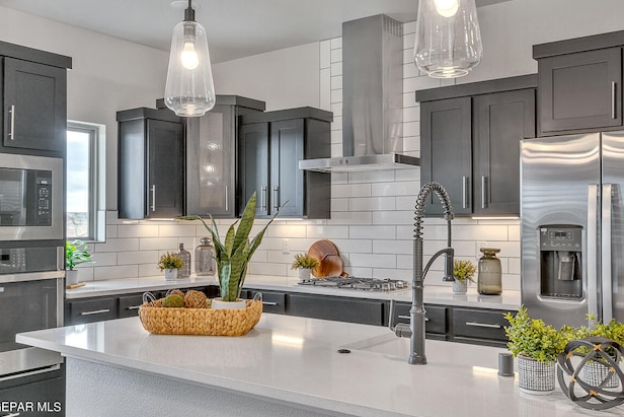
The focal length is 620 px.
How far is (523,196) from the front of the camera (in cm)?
342

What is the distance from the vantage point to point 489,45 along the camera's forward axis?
14.3 ft

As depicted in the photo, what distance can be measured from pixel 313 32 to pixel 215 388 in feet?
11.7

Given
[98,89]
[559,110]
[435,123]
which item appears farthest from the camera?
[98,89]

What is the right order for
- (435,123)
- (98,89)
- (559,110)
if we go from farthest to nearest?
(98,89) > (435,123) > (559,110)

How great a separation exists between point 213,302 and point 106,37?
3.37 m

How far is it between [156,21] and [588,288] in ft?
11.6

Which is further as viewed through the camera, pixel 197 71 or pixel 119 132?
pixel 119 132

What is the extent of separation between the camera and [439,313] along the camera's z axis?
149 inches

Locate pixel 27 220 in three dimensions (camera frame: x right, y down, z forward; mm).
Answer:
(-1760, 75, 3862)

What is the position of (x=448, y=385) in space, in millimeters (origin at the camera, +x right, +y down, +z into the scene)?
(388, 502, 1773)

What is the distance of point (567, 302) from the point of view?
3253mm

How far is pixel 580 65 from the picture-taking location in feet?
11.1

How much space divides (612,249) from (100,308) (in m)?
3.18

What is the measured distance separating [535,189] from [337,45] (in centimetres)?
232

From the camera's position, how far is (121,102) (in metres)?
5.24

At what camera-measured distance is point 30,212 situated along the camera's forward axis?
3882 mm

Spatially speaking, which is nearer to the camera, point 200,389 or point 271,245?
point 200,389

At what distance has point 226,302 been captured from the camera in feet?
8.41

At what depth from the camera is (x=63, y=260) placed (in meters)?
4.02

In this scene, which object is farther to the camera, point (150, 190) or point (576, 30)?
point (150, 190)

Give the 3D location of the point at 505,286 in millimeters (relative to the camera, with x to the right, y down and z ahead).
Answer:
(1316, 529, 4224)

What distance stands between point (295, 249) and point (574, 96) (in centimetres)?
262
